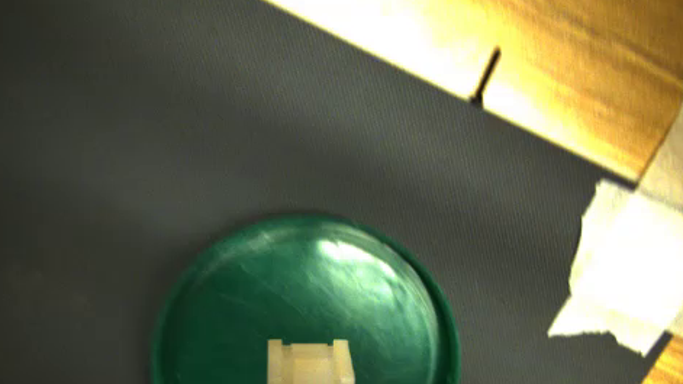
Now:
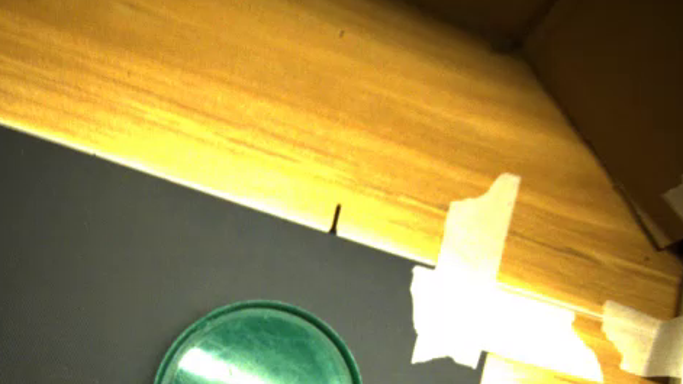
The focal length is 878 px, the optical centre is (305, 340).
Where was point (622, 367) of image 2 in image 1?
out of view
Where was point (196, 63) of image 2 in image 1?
out of view
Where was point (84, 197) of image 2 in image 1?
[214, 142]
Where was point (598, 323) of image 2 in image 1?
out of view
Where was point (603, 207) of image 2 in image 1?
out of view
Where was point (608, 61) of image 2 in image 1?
out of view
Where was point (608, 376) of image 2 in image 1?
out of view
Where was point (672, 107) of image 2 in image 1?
out of view
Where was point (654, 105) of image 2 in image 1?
out of view
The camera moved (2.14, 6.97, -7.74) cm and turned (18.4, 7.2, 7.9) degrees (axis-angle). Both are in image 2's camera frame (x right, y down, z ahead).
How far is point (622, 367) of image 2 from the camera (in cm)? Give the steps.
Same point in image 1: out of view, so can't triangulate
Depth by eye ≈ 30.3 cm
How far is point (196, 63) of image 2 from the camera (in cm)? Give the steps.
Same point in image 1: out of view, so can't triangulate
Depth by eye ≈ 28.6 cm
